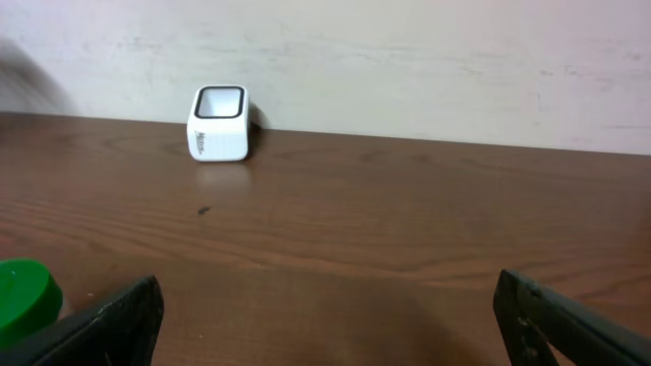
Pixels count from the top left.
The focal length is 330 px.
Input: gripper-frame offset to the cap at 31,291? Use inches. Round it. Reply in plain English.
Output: You'd move 7 inches to the left, 3 inches down and 3 inches forward.
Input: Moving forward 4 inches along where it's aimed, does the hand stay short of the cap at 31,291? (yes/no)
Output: no
